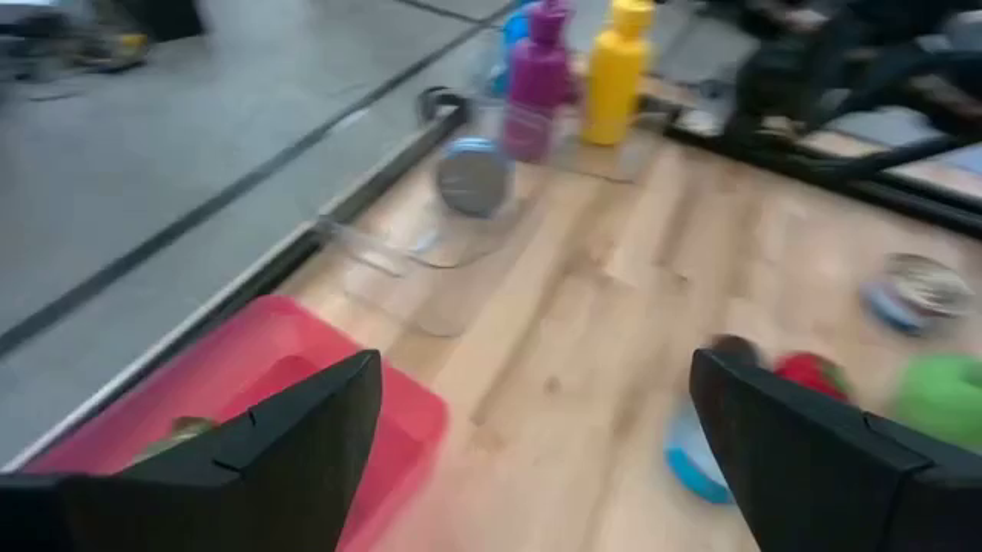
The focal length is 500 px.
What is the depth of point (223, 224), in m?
1.734
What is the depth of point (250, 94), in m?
2.324
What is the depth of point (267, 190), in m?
1.875
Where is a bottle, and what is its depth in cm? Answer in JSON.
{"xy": [622, 48], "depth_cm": 60.8}
